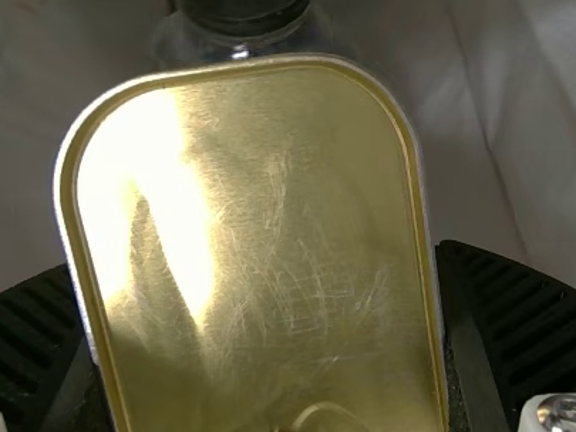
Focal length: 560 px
**Question:** 6 cm: is pixel <233, 323> farther than that from the camera? Answer in JSON.
**Answer:** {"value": true}

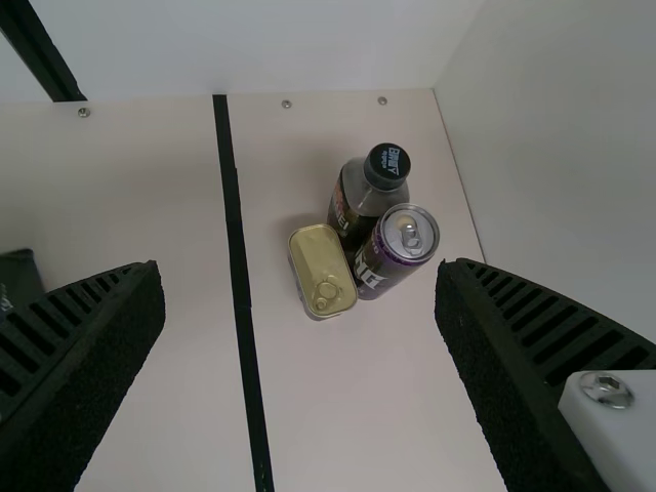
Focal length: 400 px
**Question:** 70 cm: is pixel <250, 328> farther than that from the camera? Answer in JSON.
**Answer:** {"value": false}

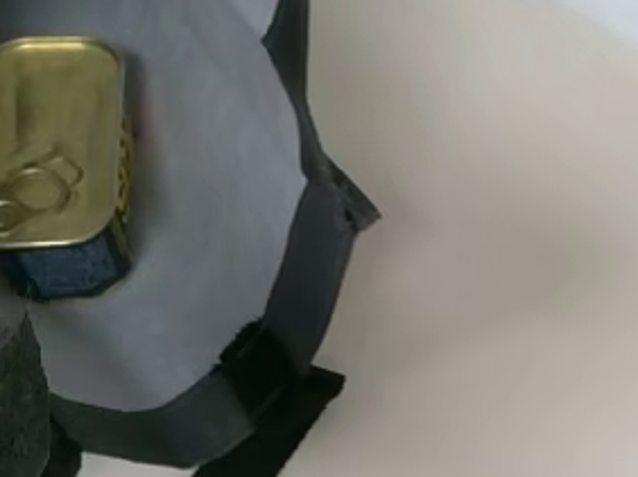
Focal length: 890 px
**Question:** 88 cm: is pixel <75, 93> farther than that from the camera? Answer in JSON.
**Answer:** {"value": false}

